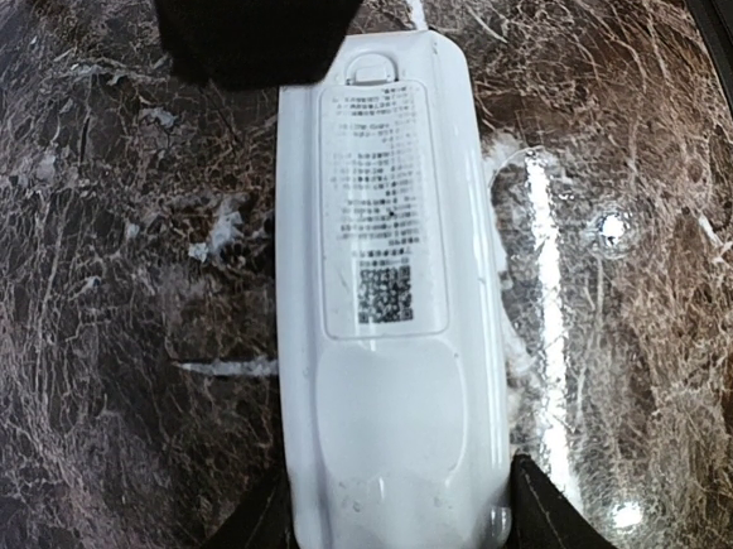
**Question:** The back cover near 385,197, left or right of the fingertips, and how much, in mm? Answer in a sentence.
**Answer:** Seen from the wrist camera, the back cover near 385,197 is offset from the fingertips by 4 millimeters to the left.

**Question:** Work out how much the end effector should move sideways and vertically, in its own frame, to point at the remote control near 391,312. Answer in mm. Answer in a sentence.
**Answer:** The sideways and vertical offset from the gripper's axis to the remote control near 391,312 is 3 millimeters to the left and 42 millimeters up.

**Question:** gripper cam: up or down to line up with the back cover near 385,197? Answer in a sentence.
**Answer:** In the camera picture, the vertical way to aim at the back cover near 385,197 is up.

